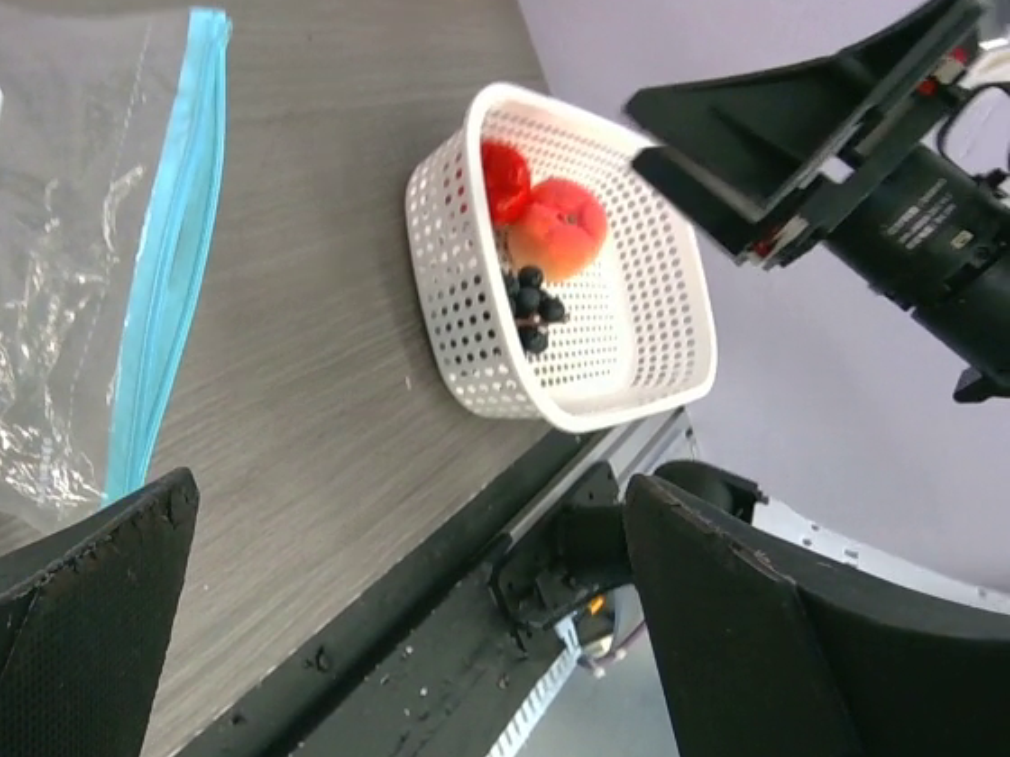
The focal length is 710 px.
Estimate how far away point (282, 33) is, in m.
0.446
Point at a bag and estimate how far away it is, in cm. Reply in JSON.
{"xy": [42, 154], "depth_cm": 24.2}
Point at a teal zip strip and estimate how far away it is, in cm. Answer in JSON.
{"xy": [186, 190], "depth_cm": 25.8}
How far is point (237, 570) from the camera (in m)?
0.360
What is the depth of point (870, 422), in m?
0.692
